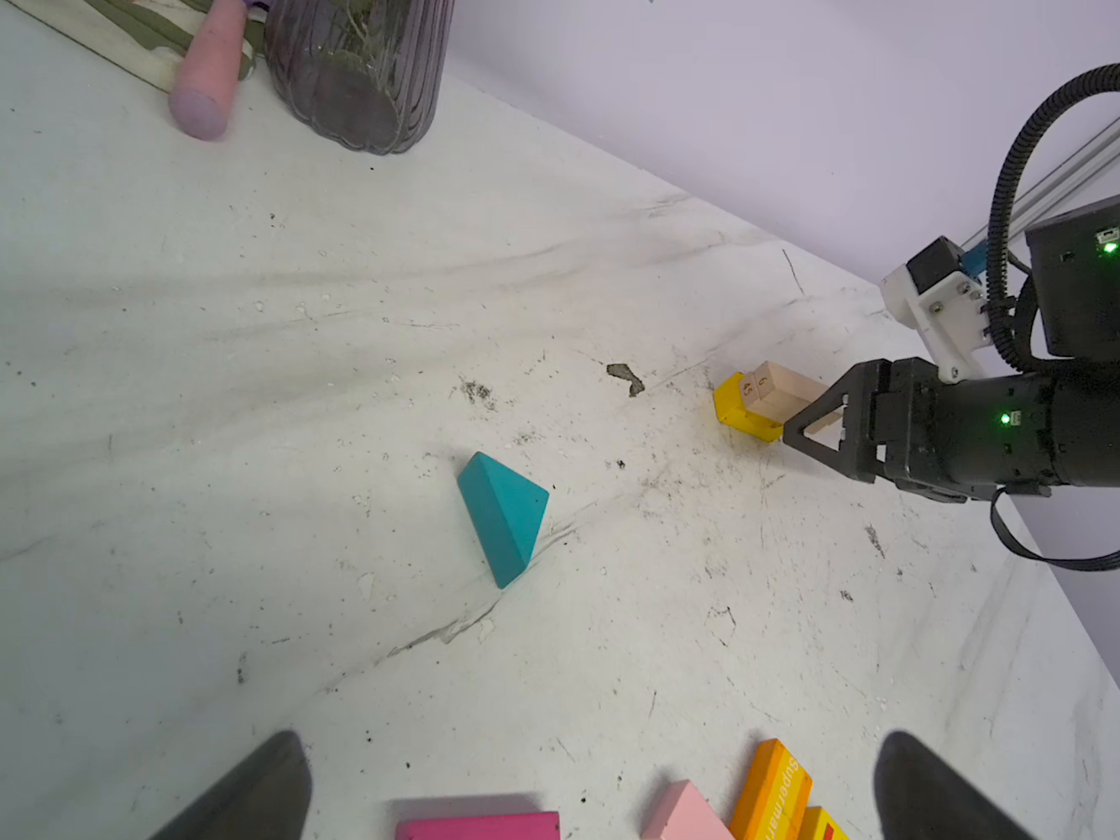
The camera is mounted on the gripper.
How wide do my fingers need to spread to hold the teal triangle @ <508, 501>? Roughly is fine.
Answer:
about 0.04 metres
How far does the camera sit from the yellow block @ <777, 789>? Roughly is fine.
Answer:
about 0.29 metres
